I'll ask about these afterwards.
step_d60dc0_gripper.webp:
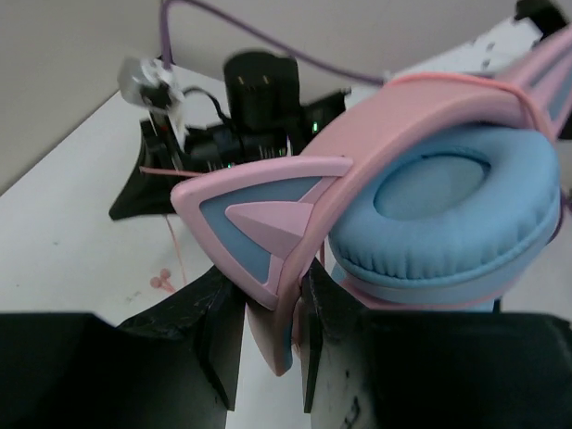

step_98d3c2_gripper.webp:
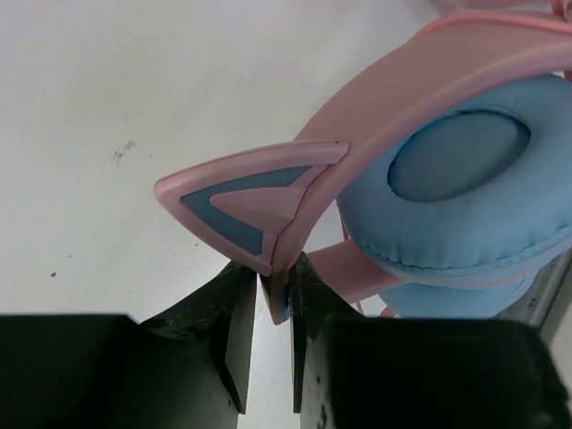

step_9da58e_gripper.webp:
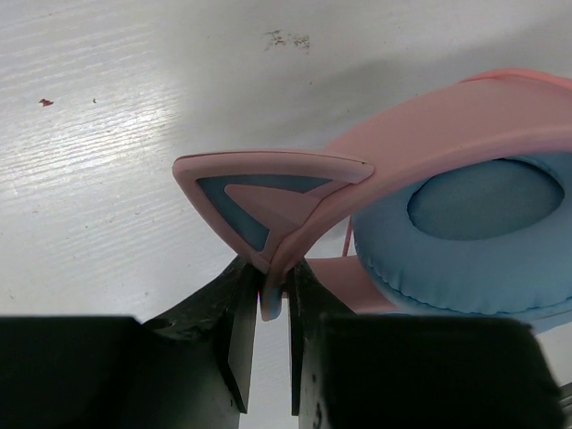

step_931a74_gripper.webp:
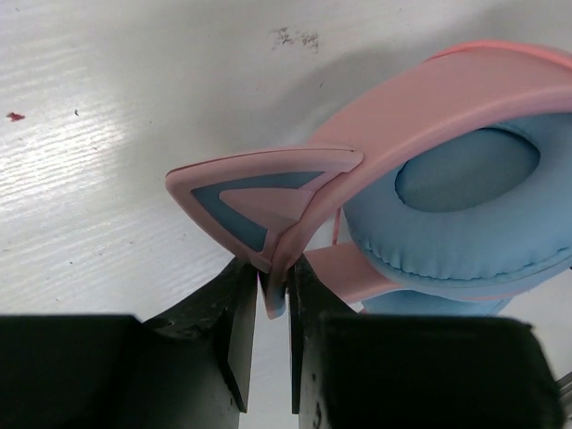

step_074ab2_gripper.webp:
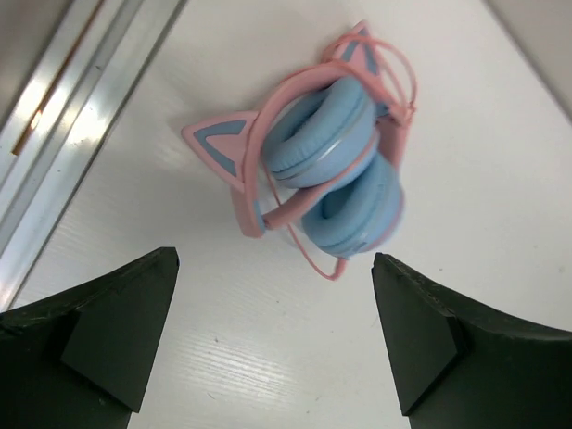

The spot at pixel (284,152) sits 241 mm from the camera.
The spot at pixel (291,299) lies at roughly 339 mm from the camera.
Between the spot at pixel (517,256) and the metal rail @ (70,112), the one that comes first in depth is the metal rail @ (70,112).
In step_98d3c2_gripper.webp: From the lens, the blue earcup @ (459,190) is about 122 mm away.
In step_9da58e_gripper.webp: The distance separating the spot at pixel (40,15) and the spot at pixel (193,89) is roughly 79 mm.
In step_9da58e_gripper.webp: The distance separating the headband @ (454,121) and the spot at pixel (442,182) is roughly 31 mm.
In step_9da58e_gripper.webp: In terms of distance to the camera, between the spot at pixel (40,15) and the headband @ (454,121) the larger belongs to the spot at pixel (40,15).
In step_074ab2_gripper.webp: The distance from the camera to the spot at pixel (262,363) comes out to 343 mm.
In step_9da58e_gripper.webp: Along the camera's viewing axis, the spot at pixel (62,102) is 193 mm out.
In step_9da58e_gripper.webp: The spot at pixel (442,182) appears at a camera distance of 124 mm.
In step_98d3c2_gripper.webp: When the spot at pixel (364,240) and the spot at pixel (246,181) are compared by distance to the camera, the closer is the spot at pixel (246,181).
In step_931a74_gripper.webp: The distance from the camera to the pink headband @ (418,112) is 101 mm.
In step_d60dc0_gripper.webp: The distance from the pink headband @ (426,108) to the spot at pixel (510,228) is 45 mm.
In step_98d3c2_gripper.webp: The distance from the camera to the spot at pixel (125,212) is 347 mm.
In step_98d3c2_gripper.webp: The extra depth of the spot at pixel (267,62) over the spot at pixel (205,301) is 263 mm.
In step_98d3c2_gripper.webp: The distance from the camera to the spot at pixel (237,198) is 105 mm.
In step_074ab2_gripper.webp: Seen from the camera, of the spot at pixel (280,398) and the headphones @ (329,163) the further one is the spot at pixel (280,398).
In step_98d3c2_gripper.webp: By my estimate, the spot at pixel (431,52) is 111 mm from the camera.
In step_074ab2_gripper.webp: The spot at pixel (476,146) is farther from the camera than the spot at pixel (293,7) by 109 mm.
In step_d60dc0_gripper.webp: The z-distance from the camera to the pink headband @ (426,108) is 114 mm.
